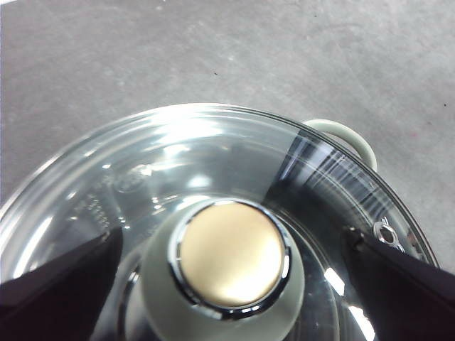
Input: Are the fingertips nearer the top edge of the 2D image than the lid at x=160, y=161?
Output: no
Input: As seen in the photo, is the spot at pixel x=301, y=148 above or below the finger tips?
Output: above
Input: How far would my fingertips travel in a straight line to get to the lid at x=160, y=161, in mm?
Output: 115 mm
